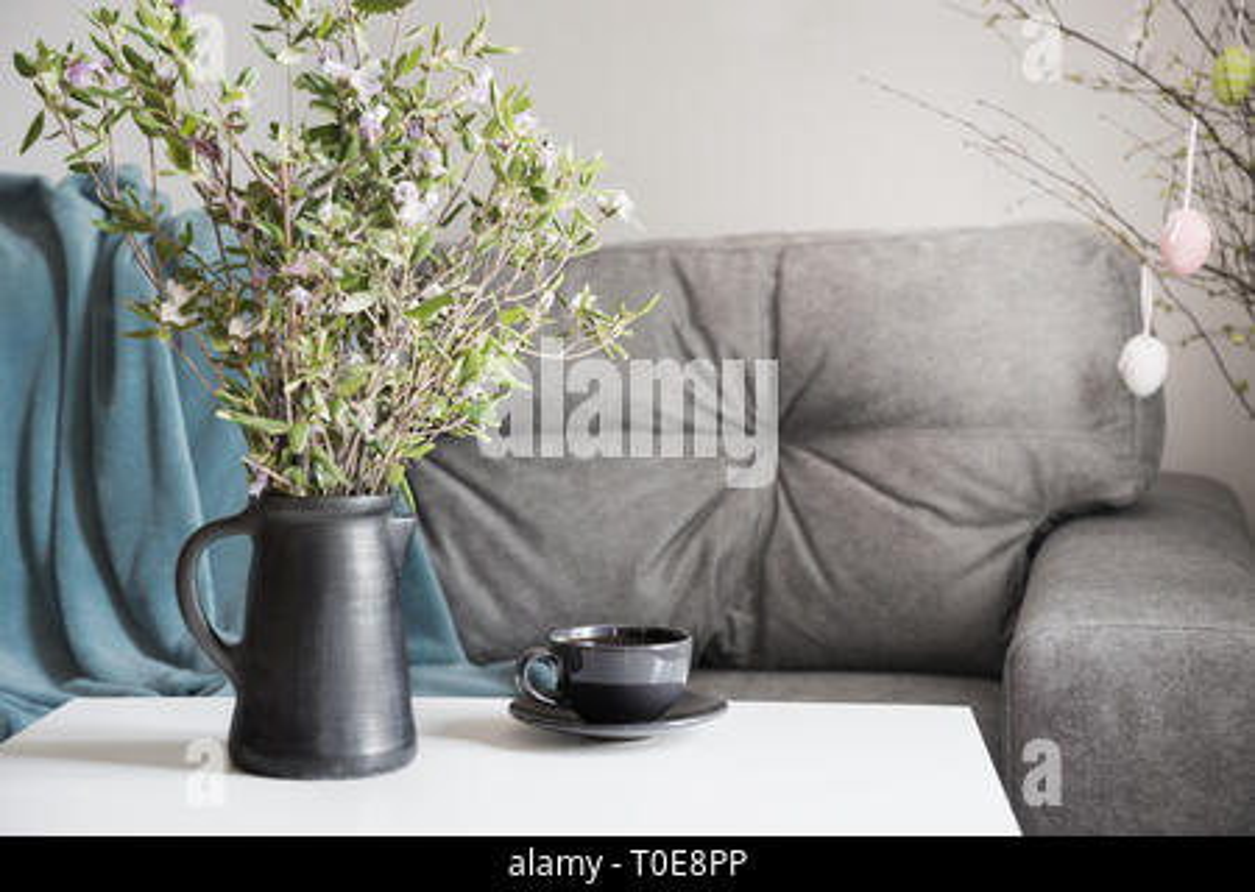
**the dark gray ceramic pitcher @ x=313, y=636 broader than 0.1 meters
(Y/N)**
Y

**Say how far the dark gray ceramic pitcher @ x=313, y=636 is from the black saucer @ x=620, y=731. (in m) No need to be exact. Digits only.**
0.22

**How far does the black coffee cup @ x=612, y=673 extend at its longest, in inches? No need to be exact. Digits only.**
5

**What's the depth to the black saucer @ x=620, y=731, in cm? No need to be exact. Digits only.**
151

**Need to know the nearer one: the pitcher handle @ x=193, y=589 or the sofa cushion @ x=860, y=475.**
pitcher handle

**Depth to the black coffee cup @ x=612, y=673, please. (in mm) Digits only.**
1502

